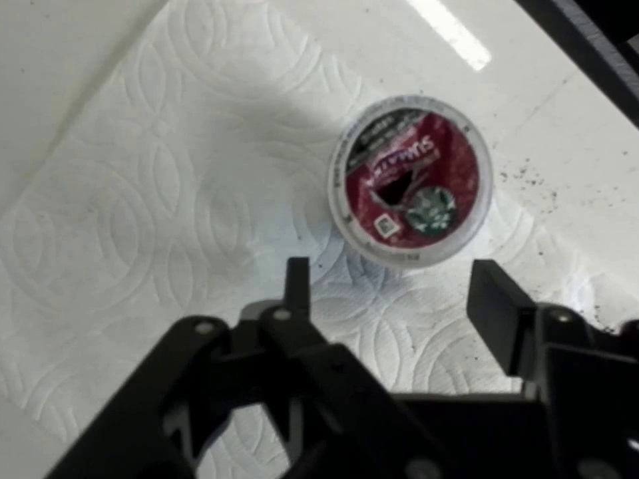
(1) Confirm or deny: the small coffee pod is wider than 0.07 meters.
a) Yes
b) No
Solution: b
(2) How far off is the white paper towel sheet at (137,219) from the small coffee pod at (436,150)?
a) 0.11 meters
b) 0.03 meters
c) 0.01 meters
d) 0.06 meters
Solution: a
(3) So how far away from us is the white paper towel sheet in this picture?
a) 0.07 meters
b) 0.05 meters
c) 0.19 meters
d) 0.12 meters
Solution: c
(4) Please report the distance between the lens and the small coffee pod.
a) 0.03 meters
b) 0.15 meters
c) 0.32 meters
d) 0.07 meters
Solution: b
